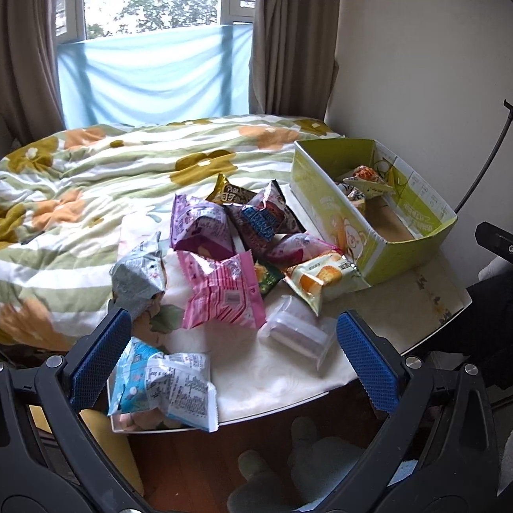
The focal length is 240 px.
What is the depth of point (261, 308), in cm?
36.7
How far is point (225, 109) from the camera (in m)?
1.450
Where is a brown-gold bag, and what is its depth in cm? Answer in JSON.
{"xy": [230, 193], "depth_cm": 47.8}
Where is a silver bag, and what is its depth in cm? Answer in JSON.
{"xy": [137, 278], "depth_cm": 31.5}
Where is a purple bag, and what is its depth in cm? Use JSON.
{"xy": [201, 229], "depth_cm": 39.8}
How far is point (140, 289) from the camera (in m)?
0.316
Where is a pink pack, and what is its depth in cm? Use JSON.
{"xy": [224, 294], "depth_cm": 32.2}
